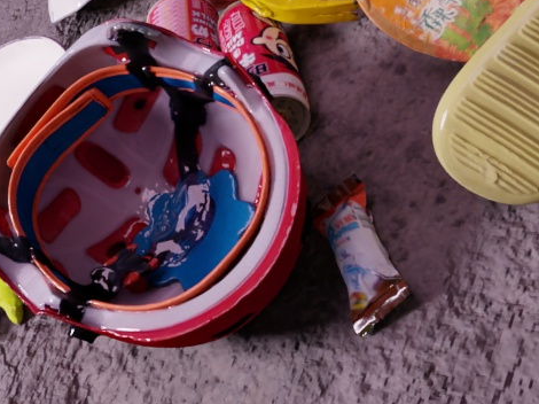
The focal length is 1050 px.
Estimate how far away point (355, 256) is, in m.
0.640
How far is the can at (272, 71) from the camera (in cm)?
81.7
